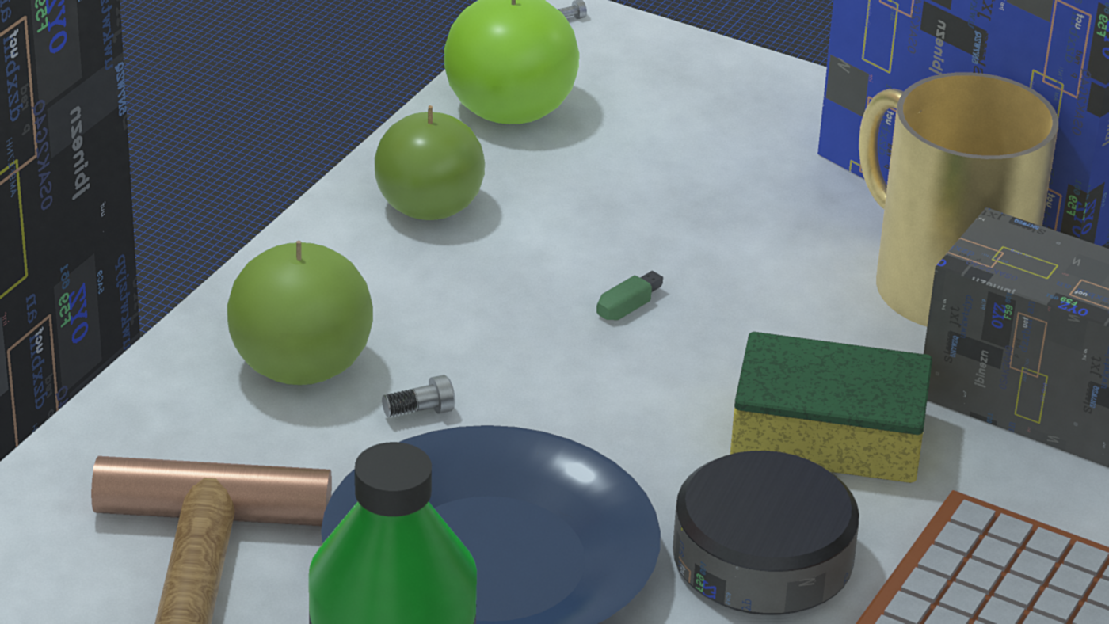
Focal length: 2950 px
The spot at (287,21) — depth? Give it in m. Digits only.
=> 3.52
Roughly how far is the spot at (886,446) from the can at (765,532) in the actual scene? Give it in m. Digits only.
=> 0.10
What's the range from the camera to the can at (765,532)? Give it in m. Digits only.
=> 1.35
How much distance lies between the sponge at (833,405) and the hammer at (205,515), point to point? Give it in m. Digits only.
=> 0.31
What depth would a depth sensor at the camera report for the spot at (148,461)? Give it in m. Digits only.
=> 1.39
Give the depth of the hammer at (205,515) relative to the camera. Give it in m. Digits only.
=> 1.36
What is the distance between the spot at (436,66) and the spot at (148,461), measured point to point? Give it in m. Digits only.
=> 2.09
